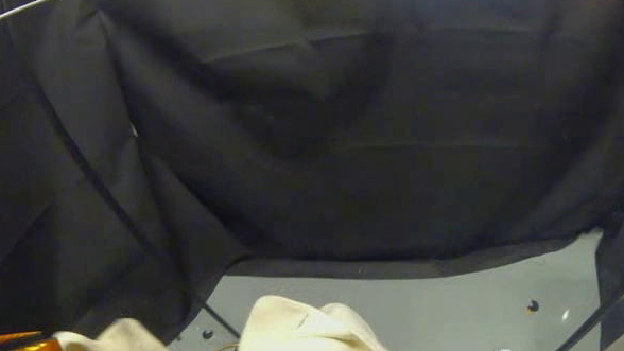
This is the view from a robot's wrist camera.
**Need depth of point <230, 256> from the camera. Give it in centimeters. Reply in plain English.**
Roughly 129.2 cm from the viewpoint.

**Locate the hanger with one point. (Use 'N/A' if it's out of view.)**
N/A

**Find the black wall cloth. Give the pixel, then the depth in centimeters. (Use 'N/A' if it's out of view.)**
<352, 113>, 88.3 cm

